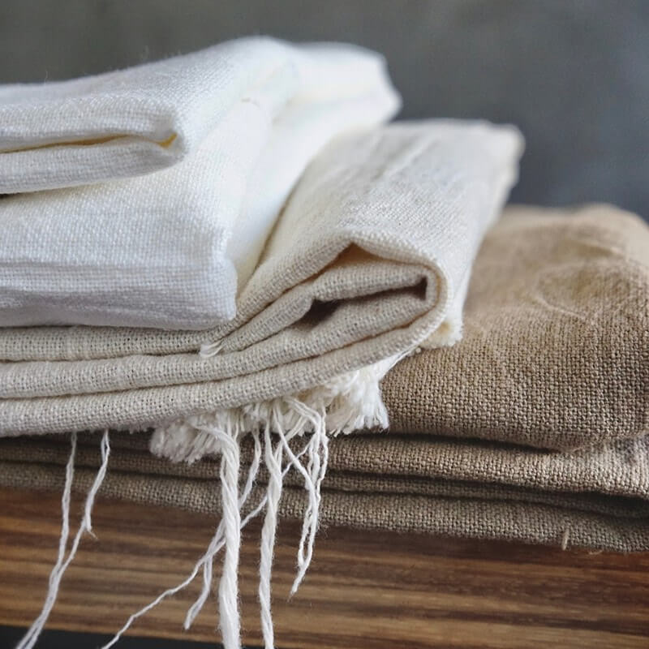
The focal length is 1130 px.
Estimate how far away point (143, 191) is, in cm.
29.4
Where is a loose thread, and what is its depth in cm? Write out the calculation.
Position in the image: (219, 531)
Opposite edges: (186, 629), (258, 432)
Span in pixels = sqrt((258 - 186)**2 + (629 - 432)**2) = 210 px
Real span ~ 5.5 cm
Distance from the camera = focal length * real span / span in pixels = 1130 * 5.5 / 210 = 29.6 cm
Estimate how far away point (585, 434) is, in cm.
28.9
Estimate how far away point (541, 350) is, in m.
0.30
